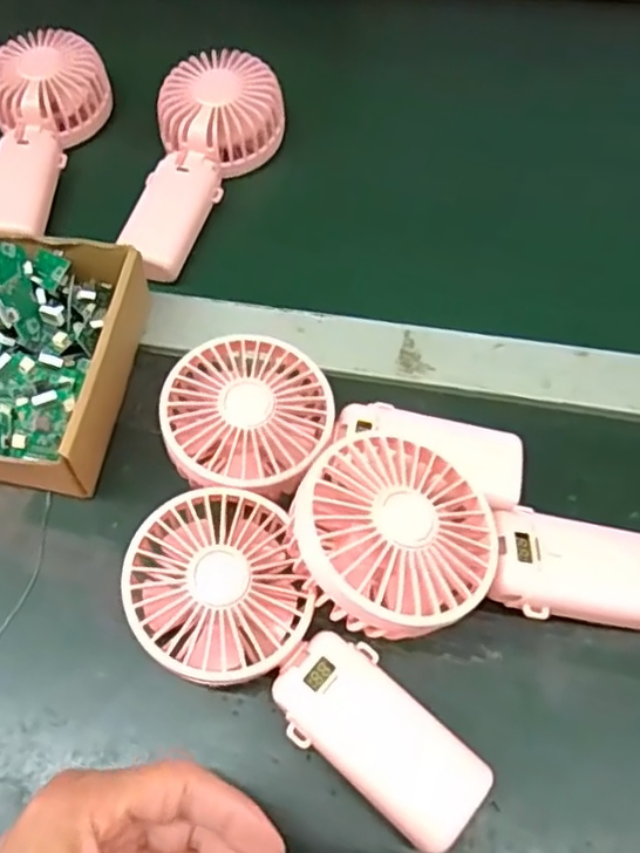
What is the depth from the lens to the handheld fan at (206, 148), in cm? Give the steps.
Opposite edges: (262, 60), (118, 243)
Physical size parallel to the image plane ≈ 15.6 cm
Size in the image = √((262 - 118)² + (243 - 60)²) = 233 px
Focal length ≈ 730 px
Distance = focal length × physical size / size in the image = 730 × 15.6 / 233 = 48.9 cm
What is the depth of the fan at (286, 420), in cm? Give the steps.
Opposite edges: (160, 398), (522, 463)
Physical size parallel to the image plane ≈ 19.2 cm
Size in the image = √((522 - 160)² + (463 - 398)²) = 368 px
Distance = focal length × physical size / size in the image = 730 × 19.2 / 368 = 38.1 cm
